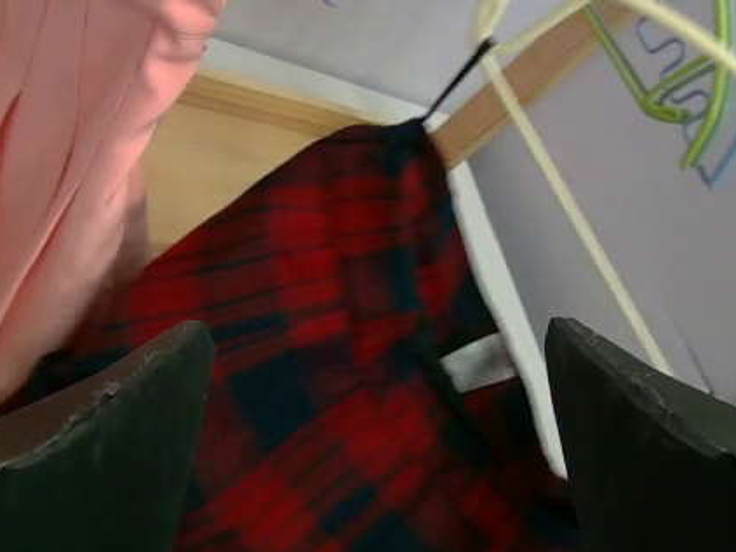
For my depth test, please say which of the spot at 112,507 and the spot at 667,227 is the farther object. the spot at 667,227
Given the spot at 684,458 and the spot at 735,11, return the one farther from the camera. the spot at 735,11
Depth estimate for the spot at 662,312, please. 86.7 cm
Estimate the distance from the camera to the spot at 202,131. 71.3 cm
In three-dimensional space, how far apart are the spot at 662,312 and the spot at 735,11? 46.2 cm
